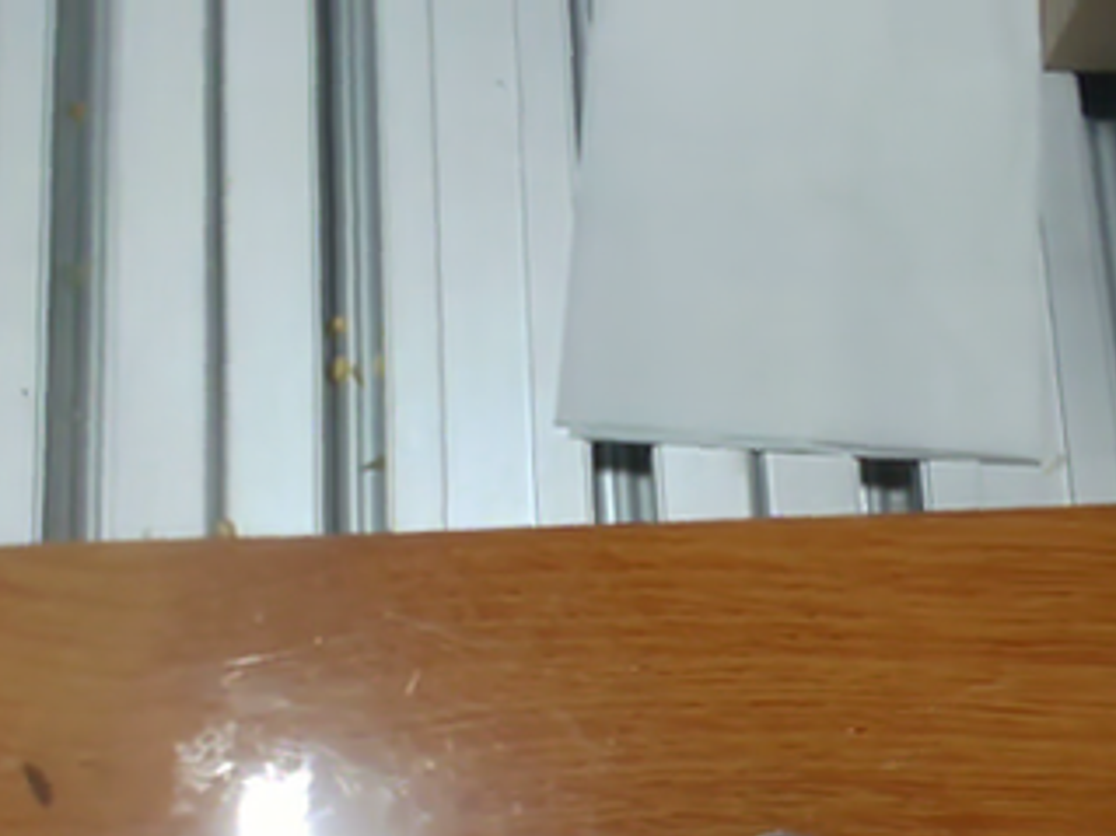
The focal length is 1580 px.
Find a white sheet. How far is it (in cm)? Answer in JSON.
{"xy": [816, 211], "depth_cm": 27.5}
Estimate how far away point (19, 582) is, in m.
0.254
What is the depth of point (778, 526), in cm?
26.1
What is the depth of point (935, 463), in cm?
26.8
